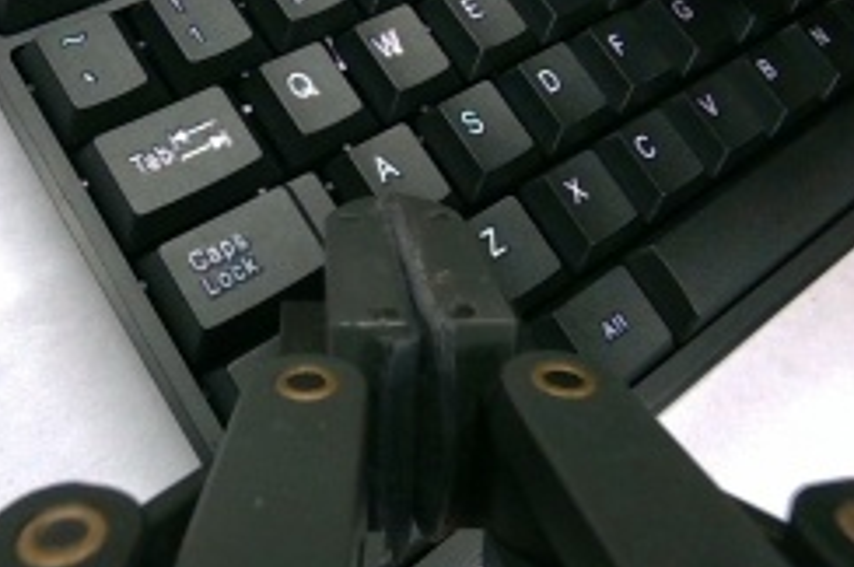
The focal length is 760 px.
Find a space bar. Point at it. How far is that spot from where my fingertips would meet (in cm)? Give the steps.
Where the fingertips would meet: at (394, 250), depth ≈ 11.2 cm
Space bar: at (705, 264), depth ≈ 13.0 cm
Ahead = object depth − fingertip depth = 13.0 − 11.2 = 1.8 cm
Right of the fingertips ≈ 5.5 cm
Down from the fingertips ≈ 0.3 cm
Straight-line distance = √(ahead² + right² + down²) = √(1.8² + 5.5² + 0.3²) = 5.8 cm
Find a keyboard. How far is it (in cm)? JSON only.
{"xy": [313, 15], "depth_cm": 12.7}
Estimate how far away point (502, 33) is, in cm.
13.6
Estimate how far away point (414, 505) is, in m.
0.076
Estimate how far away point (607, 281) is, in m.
0.123
